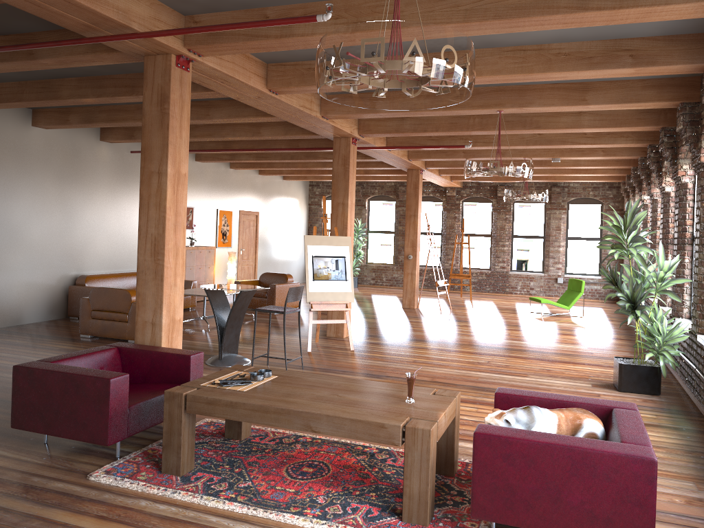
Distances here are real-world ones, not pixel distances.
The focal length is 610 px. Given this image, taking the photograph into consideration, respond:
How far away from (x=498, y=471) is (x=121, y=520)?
204 centimetres

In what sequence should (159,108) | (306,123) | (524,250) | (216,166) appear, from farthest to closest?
(524,250) > (216,166) > (306,123) > (159,108)

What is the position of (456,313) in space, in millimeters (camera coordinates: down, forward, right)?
(1647, 12975, 2219)

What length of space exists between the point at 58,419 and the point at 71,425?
117mm

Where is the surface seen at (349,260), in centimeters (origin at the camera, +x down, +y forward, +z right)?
(36, 866, -3)

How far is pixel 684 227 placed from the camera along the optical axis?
7666mm

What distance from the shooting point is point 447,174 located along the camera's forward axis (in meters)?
14.7

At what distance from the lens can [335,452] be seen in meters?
4.39

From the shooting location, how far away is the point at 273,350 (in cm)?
816

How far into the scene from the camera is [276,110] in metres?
7.45

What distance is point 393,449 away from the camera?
450cm

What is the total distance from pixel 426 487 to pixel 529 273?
14713 mm

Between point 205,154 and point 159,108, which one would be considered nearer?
point 159,108

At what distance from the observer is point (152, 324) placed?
5216mm

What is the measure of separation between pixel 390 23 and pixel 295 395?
2.36m

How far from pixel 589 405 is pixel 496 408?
24.6 inches

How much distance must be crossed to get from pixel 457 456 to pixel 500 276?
13.9m

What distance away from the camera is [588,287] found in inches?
659

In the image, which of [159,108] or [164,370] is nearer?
[164,370]

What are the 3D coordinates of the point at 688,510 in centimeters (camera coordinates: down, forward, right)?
(166, 368, 203)

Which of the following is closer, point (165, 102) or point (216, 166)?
point (165, 102)

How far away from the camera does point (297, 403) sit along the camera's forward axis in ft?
12.2

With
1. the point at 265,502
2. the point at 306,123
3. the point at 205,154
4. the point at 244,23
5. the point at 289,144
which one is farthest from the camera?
the point at 205,154
